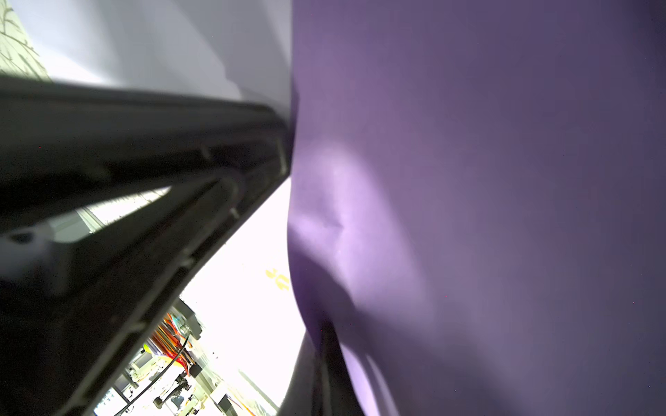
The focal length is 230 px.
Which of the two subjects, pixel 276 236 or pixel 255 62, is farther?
pixel 276 236

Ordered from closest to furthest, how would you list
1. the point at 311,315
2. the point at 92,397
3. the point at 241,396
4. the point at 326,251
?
the point at 92,397, the point at 326,251, the point at 311,315, the point at 241,396

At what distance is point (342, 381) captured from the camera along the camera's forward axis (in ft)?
0.214

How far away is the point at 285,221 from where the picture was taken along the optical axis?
0.080 metres

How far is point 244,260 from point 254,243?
0.067ft

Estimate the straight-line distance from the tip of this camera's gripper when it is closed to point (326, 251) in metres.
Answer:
0.041

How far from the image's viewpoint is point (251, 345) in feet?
0.621

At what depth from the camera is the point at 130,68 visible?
88 mm

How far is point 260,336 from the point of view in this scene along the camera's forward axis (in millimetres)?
162

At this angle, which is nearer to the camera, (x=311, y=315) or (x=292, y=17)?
(x=292, y=17)

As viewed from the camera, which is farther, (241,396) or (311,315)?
(241,396)

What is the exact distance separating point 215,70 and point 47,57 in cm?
14.4

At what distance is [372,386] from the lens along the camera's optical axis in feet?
0.314

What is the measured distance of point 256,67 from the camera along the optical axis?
0.058m

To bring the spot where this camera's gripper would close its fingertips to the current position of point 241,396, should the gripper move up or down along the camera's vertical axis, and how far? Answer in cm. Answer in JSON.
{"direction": "down", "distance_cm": 24.4}

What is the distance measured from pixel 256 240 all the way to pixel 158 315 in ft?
0.160

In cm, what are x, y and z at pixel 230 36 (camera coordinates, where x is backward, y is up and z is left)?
(-5.7, 3.8, 2.3)

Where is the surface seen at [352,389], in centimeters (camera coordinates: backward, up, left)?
(-6.4, -4.7, -0.8)

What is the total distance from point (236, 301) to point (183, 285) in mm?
113

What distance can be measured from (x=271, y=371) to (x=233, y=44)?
0.216m

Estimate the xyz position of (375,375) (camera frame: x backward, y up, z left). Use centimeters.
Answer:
(-9.3, -6.4, -2.1)

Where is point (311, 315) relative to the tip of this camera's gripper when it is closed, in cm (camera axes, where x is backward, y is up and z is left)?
(-0.1, 0.8, 0.6)

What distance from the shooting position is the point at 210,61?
0.210 ft

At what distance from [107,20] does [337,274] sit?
0.374 feet

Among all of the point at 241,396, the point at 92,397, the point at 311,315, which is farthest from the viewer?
the point at 241,396

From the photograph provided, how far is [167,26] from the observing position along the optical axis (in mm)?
66
